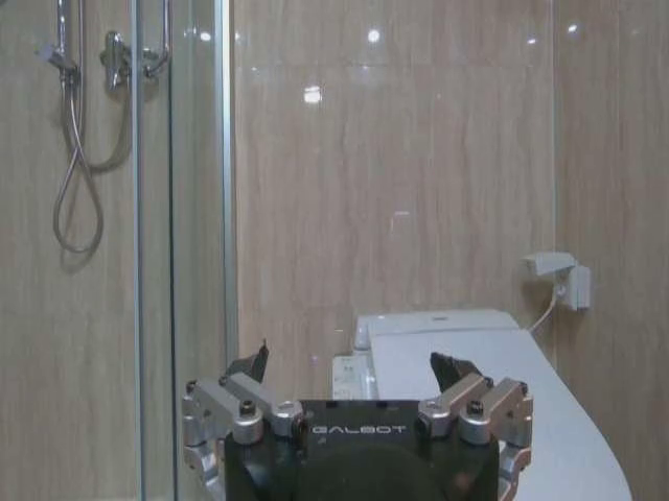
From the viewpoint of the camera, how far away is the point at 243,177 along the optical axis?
3.551ft

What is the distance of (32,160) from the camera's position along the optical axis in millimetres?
1023

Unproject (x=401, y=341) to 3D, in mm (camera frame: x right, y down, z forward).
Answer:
(148, 143, 753)

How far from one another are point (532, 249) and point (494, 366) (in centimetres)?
54.8

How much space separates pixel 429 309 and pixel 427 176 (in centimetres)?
32.8

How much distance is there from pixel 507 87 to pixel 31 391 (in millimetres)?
1655

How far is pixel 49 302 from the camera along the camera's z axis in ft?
3.335

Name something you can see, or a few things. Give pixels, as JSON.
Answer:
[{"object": "lid", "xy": [476, 355]}]

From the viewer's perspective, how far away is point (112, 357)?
1.013 m

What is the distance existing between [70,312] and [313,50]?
95.9 centimetres

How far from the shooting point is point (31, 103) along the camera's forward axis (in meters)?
1.025

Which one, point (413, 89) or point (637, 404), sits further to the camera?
point (413, 89)

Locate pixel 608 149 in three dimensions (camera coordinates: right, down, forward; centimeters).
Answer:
(78.5, -23.0, 96.0)

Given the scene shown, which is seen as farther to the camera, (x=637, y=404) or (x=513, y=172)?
(x=513, y=172)

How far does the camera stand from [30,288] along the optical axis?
40.01 inches

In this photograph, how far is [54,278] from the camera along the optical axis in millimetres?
1021

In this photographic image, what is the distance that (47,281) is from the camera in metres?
1.019
